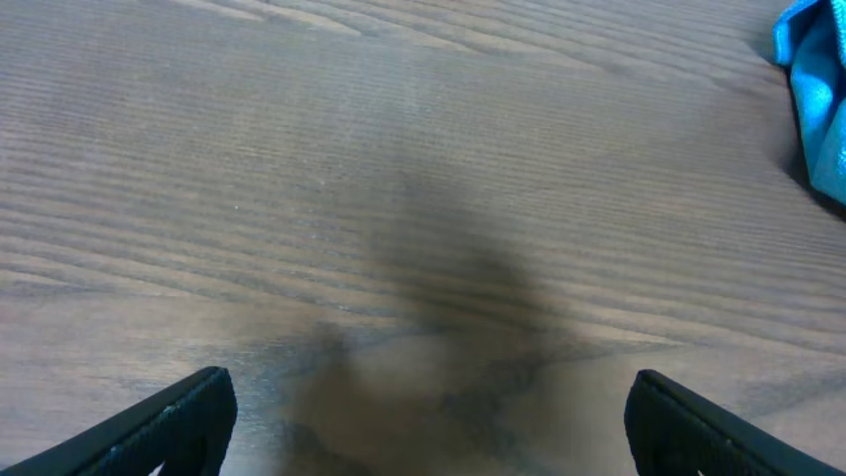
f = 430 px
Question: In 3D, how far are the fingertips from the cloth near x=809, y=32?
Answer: That's about 378 millimeters.

